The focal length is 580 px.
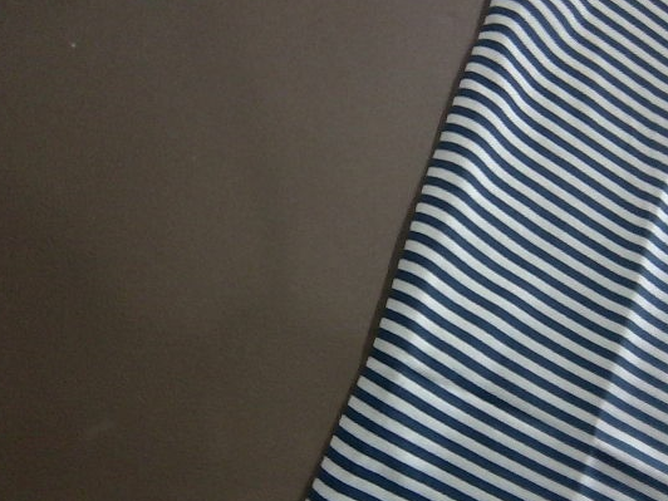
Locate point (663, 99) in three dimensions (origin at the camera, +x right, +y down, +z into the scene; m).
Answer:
(0.131, -0.060, 0.234)

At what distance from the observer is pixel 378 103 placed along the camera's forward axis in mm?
196

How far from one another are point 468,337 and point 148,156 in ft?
0.388

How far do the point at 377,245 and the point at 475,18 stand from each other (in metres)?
0.091

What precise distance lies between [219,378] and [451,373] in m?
0.076

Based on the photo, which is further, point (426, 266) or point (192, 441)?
point (426, 266)

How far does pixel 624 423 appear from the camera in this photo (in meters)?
0.212

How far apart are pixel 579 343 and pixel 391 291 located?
7.5 cm

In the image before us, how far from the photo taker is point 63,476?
0.162 meters

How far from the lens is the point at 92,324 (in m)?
0.168

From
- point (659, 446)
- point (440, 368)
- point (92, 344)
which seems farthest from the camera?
point (659, 446)

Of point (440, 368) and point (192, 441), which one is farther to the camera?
point (440, 368)

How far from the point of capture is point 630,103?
0.229 m

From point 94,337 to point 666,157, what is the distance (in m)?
0.217

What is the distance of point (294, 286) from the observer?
183 mm

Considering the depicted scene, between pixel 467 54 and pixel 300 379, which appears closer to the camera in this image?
pixel 300 379

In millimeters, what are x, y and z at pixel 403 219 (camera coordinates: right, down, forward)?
(23, -10, 195)

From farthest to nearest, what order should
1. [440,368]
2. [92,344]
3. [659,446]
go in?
1. [659,446]
2. [440,368]
3. [92,344]

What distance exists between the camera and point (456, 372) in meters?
0.194

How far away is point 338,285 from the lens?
7.36 inches

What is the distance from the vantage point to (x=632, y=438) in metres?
0.213

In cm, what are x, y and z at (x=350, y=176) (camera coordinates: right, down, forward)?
(0.6, -2.4, 19.1)

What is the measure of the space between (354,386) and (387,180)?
0.068m
